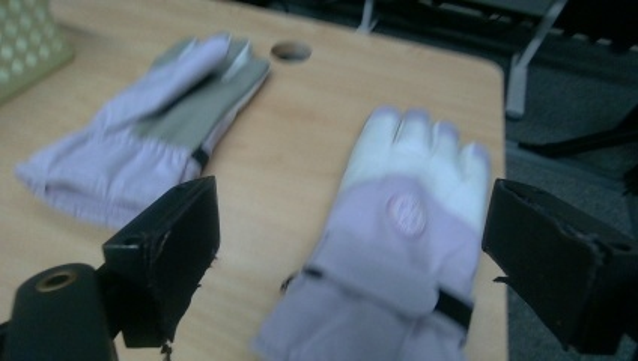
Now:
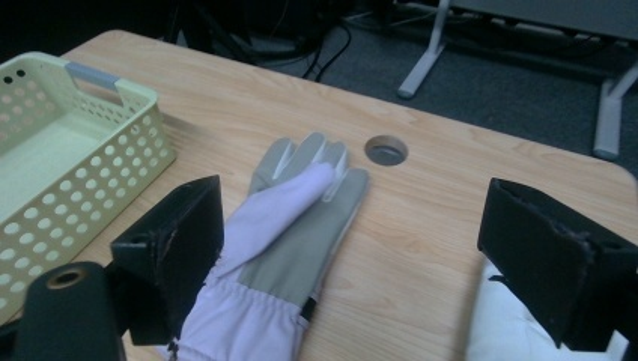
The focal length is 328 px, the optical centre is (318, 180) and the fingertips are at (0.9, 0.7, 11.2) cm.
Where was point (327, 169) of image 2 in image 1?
[221, 43]
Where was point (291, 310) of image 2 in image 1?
[181, 153]
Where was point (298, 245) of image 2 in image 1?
[192, 111]
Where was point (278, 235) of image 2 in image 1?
[172, 100]
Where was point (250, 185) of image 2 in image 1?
[149, 68]
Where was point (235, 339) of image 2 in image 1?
[119, 172]
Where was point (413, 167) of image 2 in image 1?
[315, 64]
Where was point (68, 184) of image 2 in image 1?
out of view
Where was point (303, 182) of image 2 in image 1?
[197, 53]
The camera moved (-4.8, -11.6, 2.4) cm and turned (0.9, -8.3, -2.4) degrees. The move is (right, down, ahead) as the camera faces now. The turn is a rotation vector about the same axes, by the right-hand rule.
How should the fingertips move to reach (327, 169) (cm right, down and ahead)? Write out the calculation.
In image 1: (221, 43)
Lens distortion: small
With the camera's turn undone = (221, 43) rotated by (-0.9, 8.3, 2.4) degrees = (277, 50)
Parallax in y = 50 - 169 = -119 px
Pixels from centre = 50 - 180 = -130 px
Depth = (focal length * move down - pixels from centre * move ahead) / parallax = (328 * (-11.6) - (-130) * 2.4) / (-119) = (-3804.8 - (-312)) / (-119) = -3492.8 / (-119) = 29.4 cm
Right of the camera = (x - centre x) * depth / focal length = (327 - 318) * 29.4 / 328 = 0.8 cm
Down from the camera = (y - centre y) * depth / focal length = (169 - 180) * 29.4 / 328 = -1.0 cm
Offset = (right, down, depth) - fingertips = (0.8, -1.0, 29.4) - (0.9, 0.7, 11.2) = (-0.1, -1.7, 18.2) cm
Between the fingers? no
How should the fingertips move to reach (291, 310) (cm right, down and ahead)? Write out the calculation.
In image 1: (181, 153)
Lens distortion: small
With the camera's turn undone = (181, 153) rotated by (-0.9, 8.3, 2.4) degrees = (235, 155)
Parallax in y = 155 - 310 = -155 px
Pixels from centre = 155 - 180 = -25 px
Depth = (focal length * move down - pixels from centre * move ahead) / parallax = (328 * (-11.6) - (-25) * 2.4) / (-155) = (-3804.8 - (-60)) / (-155) = -3744.8 / (-155) = 24.2 cm
Right of the camera = (x - centre x) * depth / focal length = (291 - 318) * 24.2 / 328 = -2.0 cm
Down from the camera = (y - centre y) * depth / focal length = (310 - 180) * 24.2 / 328 = 9.6 cm
Offset = (right, down, depth) - fingertips = (-2.0, 9.6, 24.2) - (0.9, 0.7, 11.2) = (-2.9, 8.9, 13.0) cm
Between the fingers? no
